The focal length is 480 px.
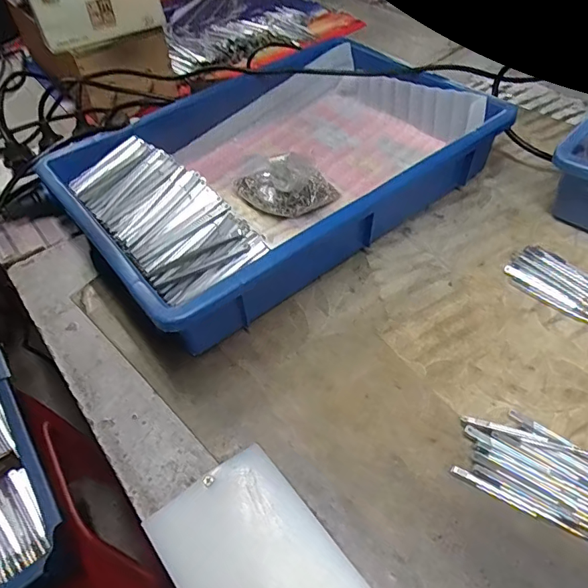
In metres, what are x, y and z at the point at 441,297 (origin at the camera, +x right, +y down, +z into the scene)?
(0.136, 0.003, 0.444)

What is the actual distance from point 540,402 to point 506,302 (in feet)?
0.33

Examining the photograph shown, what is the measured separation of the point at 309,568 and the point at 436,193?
367mm

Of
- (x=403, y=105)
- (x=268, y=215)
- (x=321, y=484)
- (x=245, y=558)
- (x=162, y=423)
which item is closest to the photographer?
(x=245, y=558)

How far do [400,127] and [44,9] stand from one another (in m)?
0.42

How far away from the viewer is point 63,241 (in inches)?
20.19

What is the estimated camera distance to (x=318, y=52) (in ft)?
2.00

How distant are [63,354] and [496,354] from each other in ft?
1.22

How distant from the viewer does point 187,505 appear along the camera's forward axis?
32.5cm

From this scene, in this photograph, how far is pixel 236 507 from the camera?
1.058 feet

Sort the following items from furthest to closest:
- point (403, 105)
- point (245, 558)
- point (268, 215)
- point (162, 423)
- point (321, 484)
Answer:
point (403, 105), point (268, 215), point (162, 423), point (321, 484), point (245, 558)

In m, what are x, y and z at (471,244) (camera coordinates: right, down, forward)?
(0.177, -0.050, 0.481)

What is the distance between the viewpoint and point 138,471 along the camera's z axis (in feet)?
1.15

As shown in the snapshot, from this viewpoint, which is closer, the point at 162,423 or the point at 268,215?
the point at 162,423

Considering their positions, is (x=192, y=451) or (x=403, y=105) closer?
(x=192, y=451)

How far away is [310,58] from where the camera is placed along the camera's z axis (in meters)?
0.61

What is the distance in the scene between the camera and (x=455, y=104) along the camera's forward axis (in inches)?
20.89

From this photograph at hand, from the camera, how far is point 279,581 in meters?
0.29

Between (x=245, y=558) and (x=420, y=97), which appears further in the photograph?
(x=420, y=97)

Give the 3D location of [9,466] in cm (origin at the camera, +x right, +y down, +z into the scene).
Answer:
(-26.7, 16.1, 45.2)

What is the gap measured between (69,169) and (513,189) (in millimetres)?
472

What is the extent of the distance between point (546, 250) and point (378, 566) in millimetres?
320

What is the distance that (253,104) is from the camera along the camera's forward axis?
0.60 m
